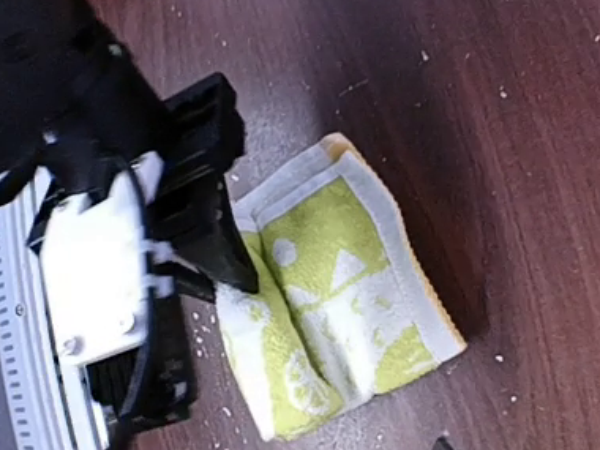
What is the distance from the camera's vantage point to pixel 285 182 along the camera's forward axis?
0.971 ft

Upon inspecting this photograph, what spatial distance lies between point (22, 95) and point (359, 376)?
20.2 cm

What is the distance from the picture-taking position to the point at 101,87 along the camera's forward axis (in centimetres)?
18.0

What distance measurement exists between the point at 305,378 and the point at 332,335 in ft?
0.088

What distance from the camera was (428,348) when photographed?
24.2cm

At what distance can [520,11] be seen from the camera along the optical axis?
24.9cm

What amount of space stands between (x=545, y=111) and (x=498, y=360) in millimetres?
124

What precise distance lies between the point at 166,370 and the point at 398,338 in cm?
12.5

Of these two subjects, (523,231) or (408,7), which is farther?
(408,7)

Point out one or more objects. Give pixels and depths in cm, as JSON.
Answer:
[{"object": "towel", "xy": [338, 292], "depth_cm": 26.5}]

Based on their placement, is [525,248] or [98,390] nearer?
[98,390]

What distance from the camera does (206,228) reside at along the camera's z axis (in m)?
0.204

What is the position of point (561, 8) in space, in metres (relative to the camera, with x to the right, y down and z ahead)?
(0.136, -0.110, 0.239)

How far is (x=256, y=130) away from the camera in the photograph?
1.036ft

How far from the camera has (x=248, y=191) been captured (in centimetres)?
31.4

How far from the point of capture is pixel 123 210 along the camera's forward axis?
182 millimetres

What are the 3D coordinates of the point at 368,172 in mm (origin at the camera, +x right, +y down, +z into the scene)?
(35, -26, 268)

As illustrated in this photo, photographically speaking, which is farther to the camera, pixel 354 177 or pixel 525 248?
pixel 354 177
